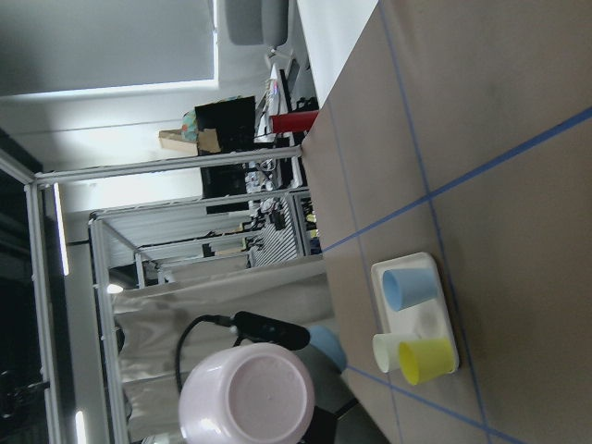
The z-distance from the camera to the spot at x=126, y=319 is 1917 millimeters.
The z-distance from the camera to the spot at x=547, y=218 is 506 millimeters.
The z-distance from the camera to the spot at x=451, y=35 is 629 millimeters.
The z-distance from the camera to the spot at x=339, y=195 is 1240 millimeters.
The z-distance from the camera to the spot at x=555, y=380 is 531 millimeters.
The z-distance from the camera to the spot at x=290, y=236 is 2226 millimeters.
